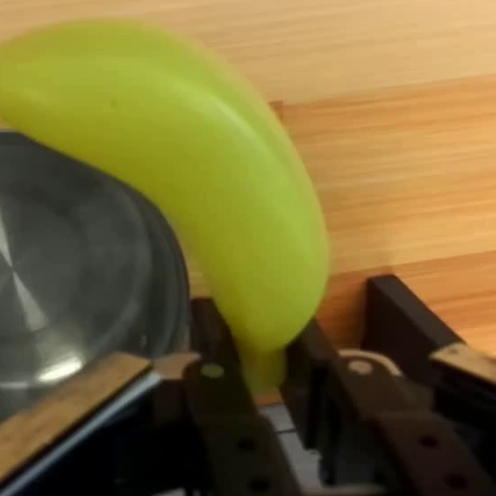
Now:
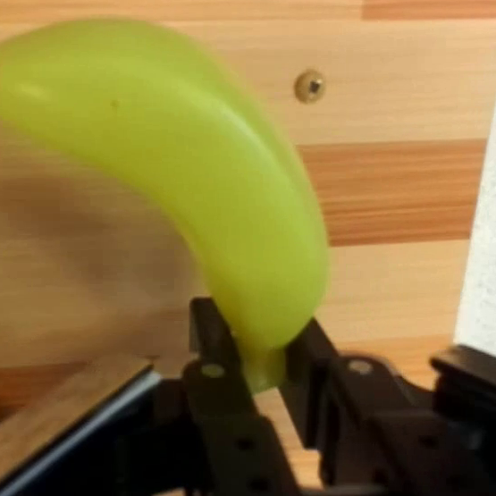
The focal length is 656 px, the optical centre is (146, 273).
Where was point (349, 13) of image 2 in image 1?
out of view
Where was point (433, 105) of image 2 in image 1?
out of view
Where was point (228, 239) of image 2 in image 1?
moved
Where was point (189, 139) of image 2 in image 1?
moved
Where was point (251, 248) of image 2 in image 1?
moved
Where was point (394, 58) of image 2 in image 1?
out of view
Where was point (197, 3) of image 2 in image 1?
out of view
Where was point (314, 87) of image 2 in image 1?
out of view
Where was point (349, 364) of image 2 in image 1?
on the gripper
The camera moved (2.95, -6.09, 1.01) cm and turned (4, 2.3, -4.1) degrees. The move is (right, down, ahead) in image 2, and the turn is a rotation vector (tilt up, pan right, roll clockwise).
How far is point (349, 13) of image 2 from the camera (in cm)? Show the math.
In image 1: out of view, so can't triangulate
Depth by eye: about 17.1 cm
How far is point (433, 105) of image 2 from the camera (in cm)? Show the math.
In image 1: out of view, so can't triangulate
Depth by eye: about 18.1 cm
